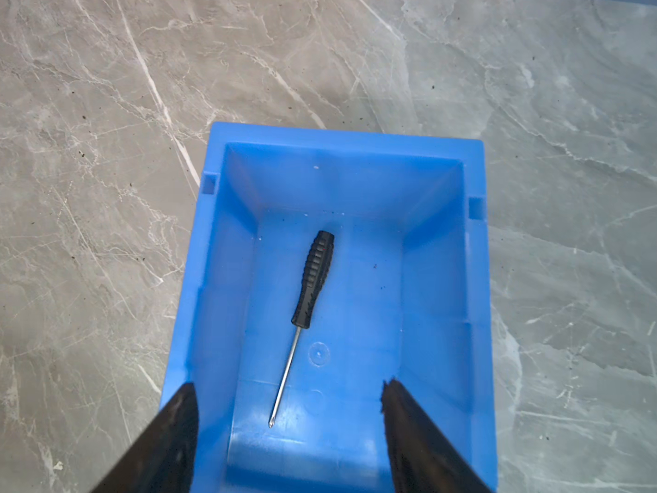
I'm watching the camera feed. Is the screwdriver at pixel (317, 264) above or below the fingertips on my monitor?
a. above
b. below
a. above
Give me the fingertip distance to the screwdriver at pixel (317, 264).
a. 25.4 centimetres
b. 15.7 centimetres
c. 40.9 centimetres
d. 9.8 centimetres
b. 15.7 centimetres
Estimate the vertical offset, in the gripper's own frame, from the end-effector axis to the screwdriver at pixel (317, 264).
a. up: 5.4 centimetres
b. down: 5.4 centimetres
b. down: 5.4 centimetres
